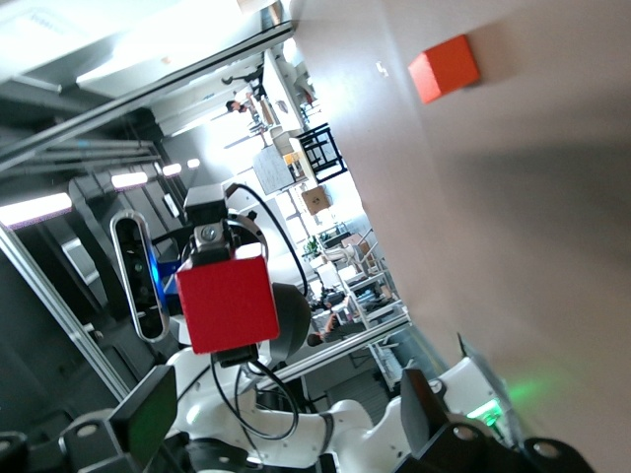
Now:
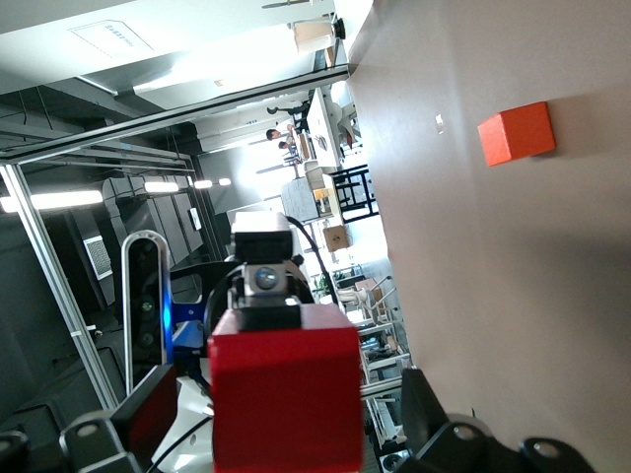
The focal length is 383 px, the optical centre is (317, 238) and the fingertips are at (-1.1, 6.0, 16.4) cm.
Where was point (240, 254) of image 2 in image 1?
[191, 221]
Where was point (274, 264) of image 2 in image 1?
[214, 223]
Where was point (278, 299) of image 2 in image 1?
[217, 245]
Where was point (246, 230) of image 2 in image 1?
[193, 203]
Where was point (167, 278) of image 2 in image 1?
[149, 245]
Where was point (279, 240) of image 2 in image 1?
[216, 207]
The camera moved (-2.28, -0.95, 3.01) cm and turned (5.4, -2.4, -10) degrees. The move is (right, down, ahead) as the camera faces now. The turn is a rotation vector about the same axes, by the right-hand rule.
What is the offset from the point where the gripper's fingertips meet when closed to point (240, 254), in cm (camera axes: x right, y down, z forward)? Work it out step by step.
Same point in image 1: (191, 221)
Lens distortion: small
Corrected for the turn = (191, 221) rotated by (-5.4, 2.4, 10) degrees = (210, 237)
Shift in x = 210 − 240 = -30 px
Pixels from centre = 210 − 317 = -107 px
Depth = (focal length × move right − pixels from centre × move ahead) ÷ shift = (383 × (-2.28) − (-107) × 3.01) ÷ (-30) = (-873.24 − (-322.07)) ÷ (-30) = -551.17 ÷ (-30) = 18.4 cm
Right of the camera = (x − centre x) × depth ÷ focal length = (240 − 317) × 18.4 ÷ 383 = -3.7 cm
Down from the camera = (y − centre y) × depth ÷ focal length = (254 − 238) × 18.4 ÷ 383 = 0.8 cm
Offset = (right, down, depth) − fingertips = (-3.7, 0.8, 18.4) − (-1.1, 6.0, 16.4) = (-2.6, -5.2, 2.0) cm
Between the fingers? no
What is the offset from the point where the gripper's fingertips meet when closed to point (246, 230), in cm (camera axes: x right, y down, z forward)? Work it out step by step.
Same point in image 1: (193, 203)
Lens distortion: small
Corrected for the turn = (193, 203) rotated by (-5.4, 2.4, 10) degrees = (216, 220)
Shift in x = 216 − 246 = -30 px
Pixels from centre = 216 − 317 = -101 px
Depth = (focal length × move right − pixels from centre × move ahead) ÷ shift = (383 × (-2.28) − (-101) × 3.01) ÷ (-30) = (-873.24 − (-304.01)) ÷ (-30) = -569.23 ÷ (-30) = 19.0 cm
Right of the camera = (x − centre x) × depth ÷ focal length = (246 − 317) × 19.0 ÷ 383 = -3.5 cm
Down from the camera = (y − centre y) × depth ÷ focal length = (230 − 238) × 19.0 ÷ 383 = -0.4 cm
Offset = (right, down, depth) − fingertips = (-3.5, -0.4, 19.0) − (-1.1, 6.0, 16.4) = (-2.4, -6.4, 2.6) cm
Between the fingers? no
